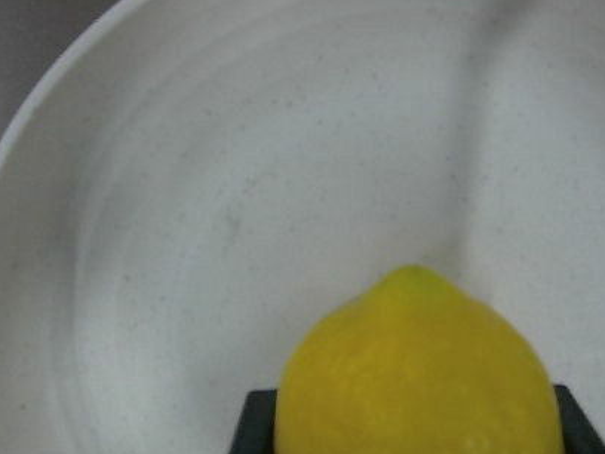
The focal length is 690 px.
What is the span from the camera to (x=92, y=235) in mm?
162

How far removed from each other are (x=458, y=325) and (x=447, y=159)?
42 mm

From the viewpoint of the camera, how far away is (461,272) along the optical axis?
0.539 feet

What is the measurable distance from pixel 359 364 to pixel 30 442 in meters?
0.09

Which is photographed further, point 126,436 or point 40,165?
point 126,436

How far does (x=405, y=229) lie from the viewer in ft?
0.53

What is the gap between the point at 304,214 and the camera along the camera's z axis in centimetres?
16.3

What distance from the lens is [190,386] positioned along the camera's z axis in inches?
6.92

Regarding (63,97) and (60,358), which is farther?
(60,358)

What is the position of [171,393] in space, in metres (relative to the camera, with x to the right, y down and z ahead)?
(-0.032, 0.041, 0.176)

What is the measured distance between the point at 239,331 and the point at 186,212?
32 mm

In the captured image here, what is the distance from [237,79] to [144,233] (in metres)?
0.04

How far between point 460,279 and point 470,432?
2.05 inches

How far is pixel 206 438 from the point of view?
0.18m

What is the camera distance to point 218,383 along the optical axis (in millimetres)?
175

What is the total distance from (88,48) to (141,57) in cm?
1.1

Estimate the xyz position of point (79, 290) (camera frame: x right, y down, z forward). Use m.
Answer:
(-0.052, 0.014, 0.166)

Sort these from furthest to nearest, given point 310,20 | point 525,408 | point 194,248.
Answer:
point 194,248 > point 310,20 > point 525,408

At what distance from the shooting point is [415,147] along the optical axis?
157 millimetres

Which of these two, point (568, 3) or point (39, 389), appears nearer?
point (568, 3)

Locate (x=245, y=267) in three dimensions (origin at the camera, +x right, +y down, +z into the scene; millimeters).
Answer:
(-13, 10, 167)

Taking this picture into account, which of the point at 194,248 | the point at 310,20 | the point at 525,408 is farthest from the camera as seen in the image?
the point at 194,248

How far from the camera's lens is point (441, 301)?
13.8 cm
